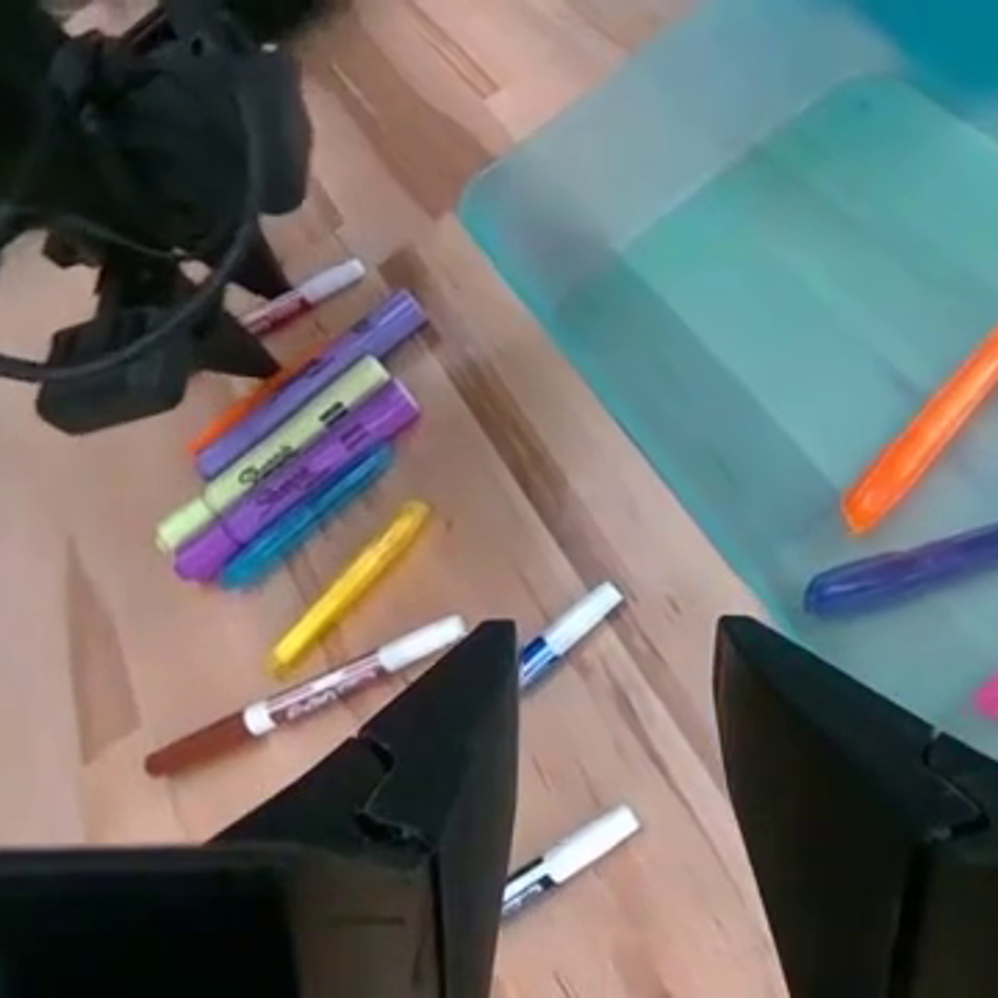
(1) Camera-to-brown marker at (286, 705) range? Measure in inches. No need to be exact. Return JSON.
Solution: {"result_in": 13}
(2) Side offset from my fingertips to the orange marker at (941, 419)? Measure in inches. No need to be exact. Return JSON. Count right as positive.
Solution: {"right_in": 5}
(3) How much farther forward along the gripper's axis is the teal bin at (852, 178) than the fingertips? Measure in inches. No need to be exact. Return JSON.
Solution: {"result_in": 11}
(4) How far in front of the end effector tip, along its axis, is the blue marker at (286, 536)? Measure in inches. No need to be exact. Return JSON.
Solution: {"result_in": 9}
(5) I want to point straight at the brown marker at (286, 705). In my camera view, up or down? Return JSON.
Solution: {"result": "down"}
